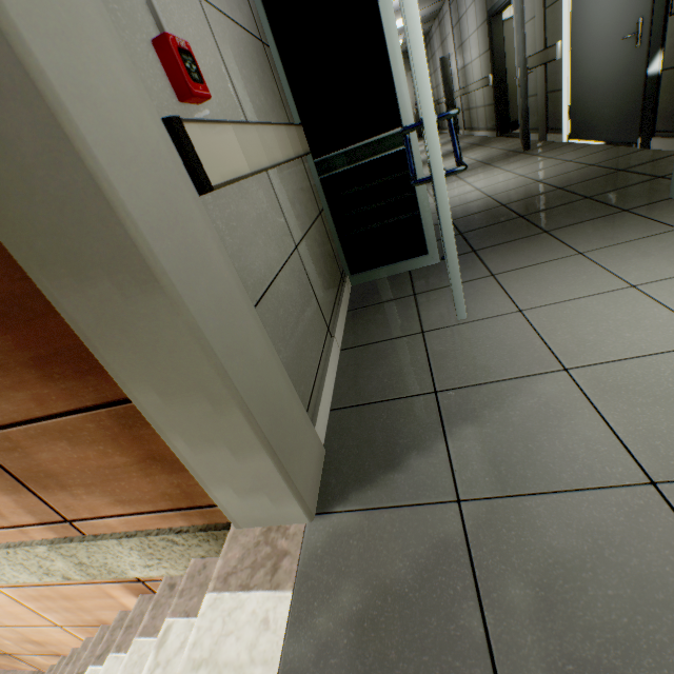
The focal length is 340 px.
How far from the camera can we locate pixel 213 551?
4.25 feet

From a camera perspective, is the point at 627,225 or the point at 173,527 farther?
the point at 627,225

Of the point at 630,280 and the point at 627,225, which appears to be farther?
the point at 627,225

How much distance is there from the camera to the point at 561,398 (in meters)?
1.21

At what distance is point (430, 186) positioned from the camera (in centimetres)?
525

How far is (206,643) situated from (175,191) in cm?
119

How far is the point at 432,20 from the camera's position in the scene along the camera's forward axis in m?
10.7

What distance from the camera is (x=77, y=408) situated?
99 cm

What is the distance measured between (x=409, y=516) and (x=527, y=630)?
365 mm

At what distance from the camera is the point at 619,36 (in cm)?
337

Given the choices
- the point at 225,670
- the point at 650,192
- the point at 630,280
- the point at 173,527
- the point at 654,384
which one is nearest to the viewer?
the point at 225,670

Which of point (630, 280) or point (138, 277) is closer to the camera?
point (138, 277)

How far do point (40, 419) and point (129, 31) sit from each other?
1.10m

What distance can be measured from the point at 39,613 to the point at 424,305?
9.67 ft

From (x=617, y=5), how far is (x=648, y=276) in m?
3.61

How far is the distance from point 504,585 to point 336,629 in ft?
1.42

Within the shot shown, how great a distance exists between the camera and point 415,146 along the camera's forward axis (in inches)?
87.8

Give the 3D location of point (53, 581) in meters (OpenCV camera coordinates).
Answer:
(-1.44, 1.24, 1.71)

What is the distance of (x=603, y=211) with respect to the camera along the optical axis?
2439mm

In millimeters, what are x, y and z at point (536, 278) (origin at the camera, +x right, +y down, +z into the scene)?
(1160, -340, 1958)

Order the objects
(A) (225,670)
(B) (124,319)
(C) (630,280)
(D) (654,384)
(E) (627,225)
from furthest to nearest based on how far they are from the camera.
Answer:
(E) (627,225) → (C) (630,280) → (D) (654,384) → (A) (225,670) → (B) (124,319)

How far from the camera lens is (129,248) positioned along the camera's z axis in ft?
2.20

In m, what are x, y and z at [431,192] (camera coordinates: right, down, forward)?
(1.37, -2.10, 4.89)
